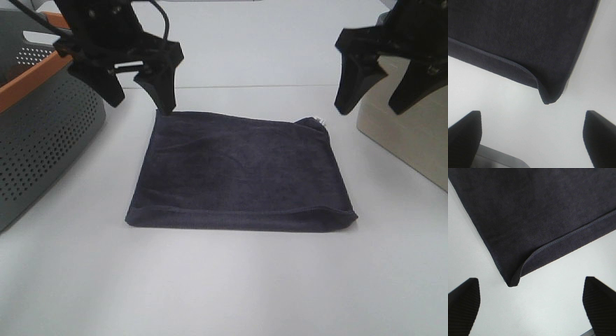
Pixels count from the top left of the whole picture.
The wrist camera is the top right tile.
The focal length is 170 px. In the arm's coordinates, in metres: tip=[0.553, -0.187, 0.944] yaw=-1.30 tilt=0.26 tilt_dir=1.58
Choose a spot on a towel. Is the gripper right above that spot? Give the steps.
Towel: pixel (507, 35)
Going straight down, the gripper lands at: (558, 62)
Gap right in the picture: about -0.096 m
Gap up in the picture: about 0.045 m
Picture right, in the arm's axes = (cos(yaw), sin(yaw)) = (cos(-1.30), sin(-1.30)) = (0.267, -0.964)
Picture up, in the arm's axes = (-sin(yaw), cos(yaw)) = (0.964, 0.267)
Move = gap right * picture right + gap up * picture up = -0.096 * (0.267, -0.964) + 0.045 * (0.964, 0.267) = (0.018, 0.105) m
Target = tip + move = (0.553, -0.187) + (0.018, 0.105) = (0.571, -0.082) m
Length of the move = sqrt(0.018^2 + 0.105^2) = 0.107 m
Lined up (within 0.02 m)? 0.107 >= 0.02, so no
